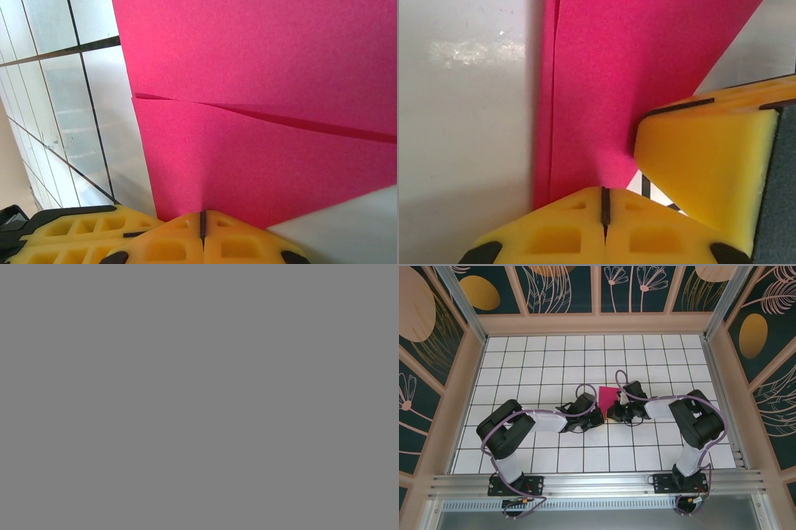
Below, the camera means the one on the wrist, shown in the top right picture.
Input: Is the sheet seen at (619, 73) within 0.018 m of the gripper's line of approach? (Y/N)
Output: N
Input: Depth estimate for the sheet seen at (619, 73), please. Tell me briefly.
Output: Somewhere near 0.094 m.
